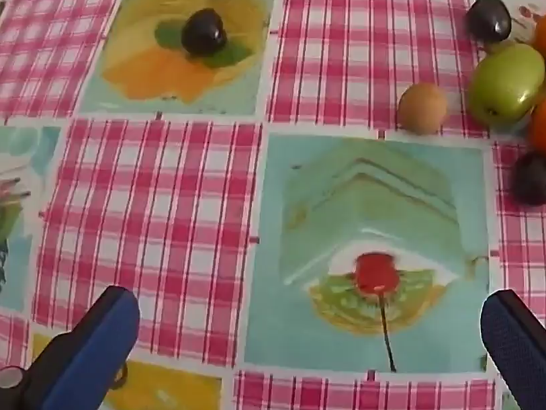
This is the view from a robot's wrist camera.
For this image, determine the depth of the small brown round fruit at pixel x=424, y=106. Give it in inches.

7.6

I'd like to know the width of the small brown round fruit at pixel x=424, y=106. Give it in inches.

1.0

